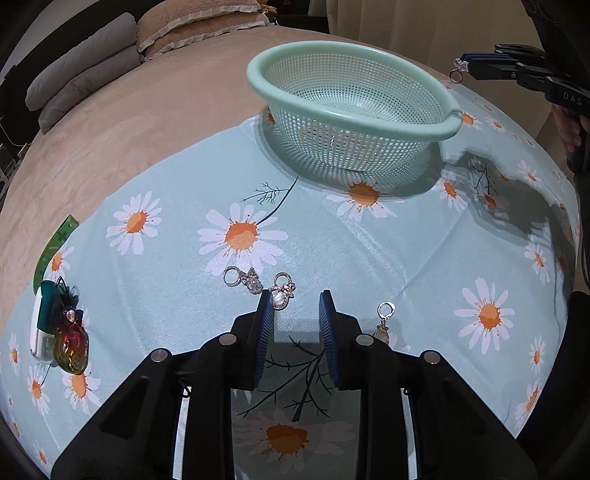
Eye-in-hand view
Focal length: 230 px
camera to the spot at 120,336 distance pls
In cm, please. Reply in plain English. That's 11.8 centimeters.
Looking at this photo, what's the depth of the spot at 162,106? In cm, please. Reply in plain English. Approximately 27.1 centimeters.
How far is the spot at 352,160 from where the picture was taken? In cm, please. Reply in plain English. 17.3 centimeters from the camera.
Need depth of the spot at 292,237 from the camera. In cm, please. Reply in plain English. 15.8 centimeters from the camera.
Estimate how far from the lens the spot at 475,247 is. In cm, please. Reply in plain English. Depth: 16.0 centimeters.
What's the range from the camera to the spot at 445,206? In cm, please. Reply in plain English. Maybe 17.9 centimeters.
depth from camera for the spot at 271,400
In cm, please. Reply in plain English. Estimated at 10.5 centimeters.
